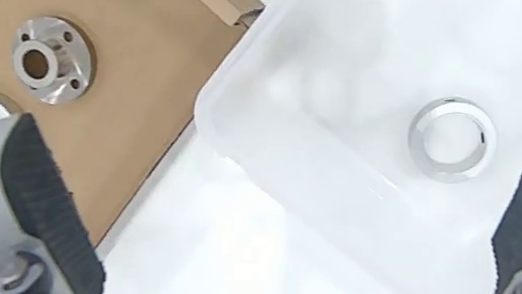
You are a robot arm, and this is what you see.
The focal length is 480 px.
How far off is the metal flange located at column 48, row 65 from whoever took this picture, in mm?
302
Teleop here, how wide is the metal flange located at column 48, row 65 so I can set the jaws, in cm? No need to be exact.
5
